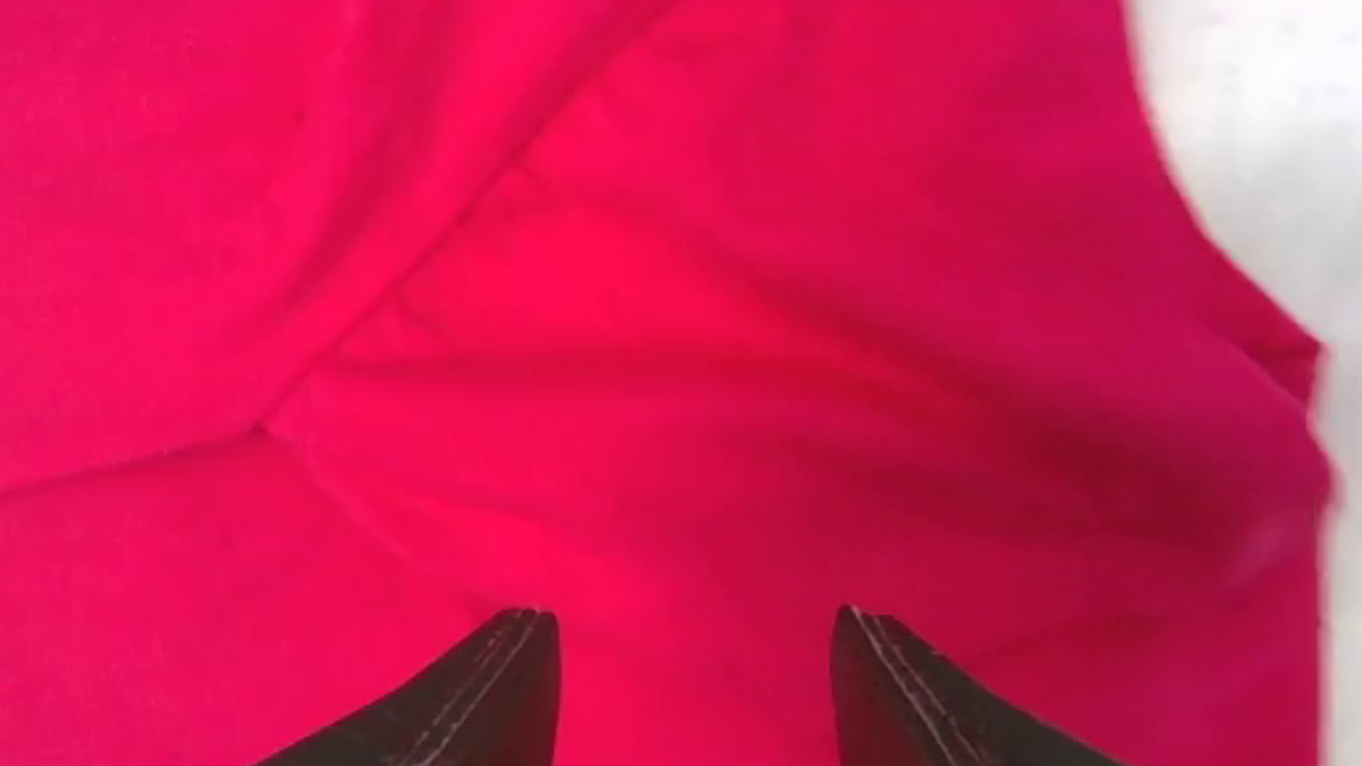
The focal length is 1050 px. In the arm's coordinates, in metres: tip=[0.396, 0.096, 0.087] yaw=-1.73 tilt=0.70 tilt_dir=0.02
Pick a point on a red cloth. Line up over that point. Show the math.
Red cloth: pixel (669, 253)
Spot straight below the gripper: (734, 512)
Error right in the image ≈ -0.014 m
Error up in the image ≈ 0.054 m
Image right, in the arm's axes = (cos(yaw), sin(yaw)) = (cos(-1.73), sin(-1.73)) = (-0.159, -0.987)
Image up, in the arm's axes = (-sin(yaw), cos(yaw)) = (0.987, -0.159)
Move = error right * image right + error up * image up = -0.014 * (-0.159, -0.987) + 0.054 * (0.987, -0.159) = (0.056, 0.005) m
Goal = tip + move = (0.396, 0.096) + (0.056, 0.005) = (0.452, 0.101) m
Length of the move = sqrt(0.056^2 + 0.005^2) = 0.056 m
Lined up to begin with (within 0.02 m)? 0.056 >= 0.02, so no
